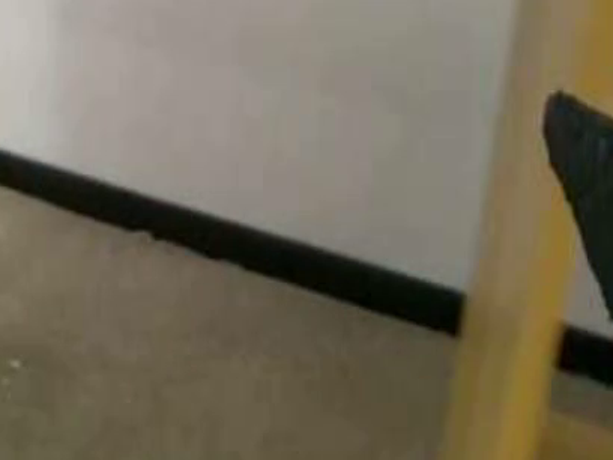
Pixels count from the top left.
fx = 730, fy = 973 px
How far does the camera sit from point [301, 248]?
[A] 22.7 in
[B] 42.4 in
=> B
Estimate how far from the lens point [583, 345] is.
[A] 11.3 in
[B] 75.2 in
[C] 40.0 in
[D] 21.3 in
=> C
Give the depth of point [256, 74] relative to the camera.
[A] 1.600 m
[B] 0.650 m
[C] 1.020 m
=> C
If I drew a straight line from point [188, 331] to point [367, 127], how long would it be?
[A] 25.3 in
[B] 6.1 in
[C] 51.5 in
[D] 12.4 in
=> D
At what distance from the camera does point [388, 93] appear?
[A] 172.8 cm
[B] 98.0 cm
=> B
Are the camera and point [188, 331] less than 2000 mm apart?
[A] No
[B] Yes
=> B
